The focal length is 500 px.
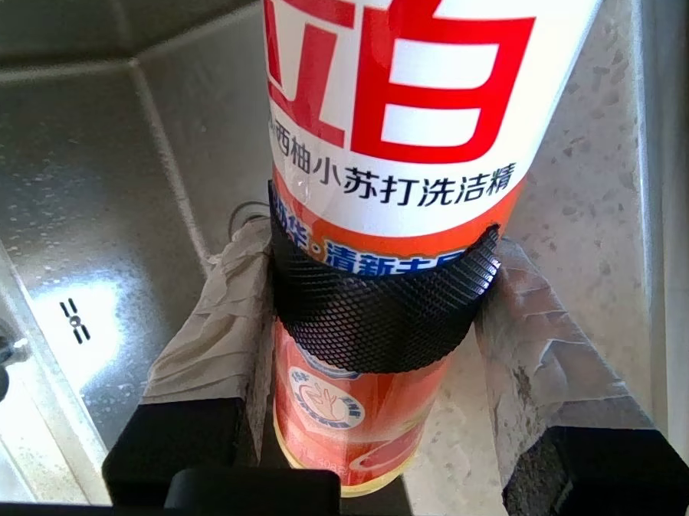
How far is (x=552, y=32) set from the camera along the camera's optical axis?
0.071 m

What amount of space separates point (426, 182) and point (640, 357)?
0.118 m

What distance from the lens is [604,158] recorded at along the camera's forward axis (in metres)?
0.140

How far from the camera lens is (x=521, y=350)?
0.099 metres

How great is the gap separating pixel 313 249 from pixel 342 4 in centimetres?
4.5

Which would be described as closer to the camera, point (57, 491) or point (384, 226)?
point (384, 226)

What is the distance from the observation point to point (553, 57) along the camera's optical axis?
0.243ft

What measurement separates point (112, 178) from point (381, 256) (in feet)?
1.610

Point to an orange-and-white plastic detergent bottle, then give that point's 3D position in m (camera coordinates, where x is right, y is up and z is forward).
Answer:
(401,94), at (0.008, 0.023, 0.071)

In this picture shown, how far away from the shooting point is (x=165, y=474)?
0.233ft

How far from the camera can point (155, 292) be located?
1.807 feet

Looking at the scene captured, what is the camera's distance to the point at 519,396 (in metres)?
0.095

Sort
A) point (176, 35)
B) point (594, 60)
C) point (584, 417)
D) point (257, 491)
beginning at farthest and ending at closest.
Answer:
1. point (176, 35)
2. point (594, 60)
3. point (584, 417)
4. point (257, 491)

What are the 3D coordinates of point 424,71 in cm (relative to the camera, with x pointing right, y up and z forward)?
(1.1, 2.6, 6.9)

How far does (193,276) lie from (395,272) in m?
0.533

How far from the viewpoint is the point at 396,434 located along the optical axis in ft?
0.457

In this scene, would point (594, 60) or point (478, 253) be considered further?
point (594, 60)

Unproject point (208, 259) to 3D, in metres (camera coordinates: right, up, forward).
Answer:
(-0.166, -0.001, 0.598)
